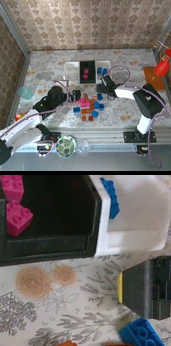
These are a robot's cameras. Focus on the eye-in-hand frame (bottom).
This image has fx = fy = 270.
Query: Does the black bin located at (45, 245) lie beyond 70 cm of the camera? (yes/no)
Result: No
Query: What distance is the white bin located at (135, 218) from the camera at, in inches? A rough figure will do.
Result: 17
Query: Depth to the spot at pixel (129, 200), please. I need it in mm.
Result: 430
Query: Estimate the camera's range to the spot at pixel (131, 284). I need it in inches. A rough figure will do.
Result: 11
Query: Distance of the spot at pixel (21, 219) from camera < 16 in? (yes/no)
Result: Yes
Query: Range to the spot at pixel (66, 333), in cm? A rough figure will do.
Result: 29
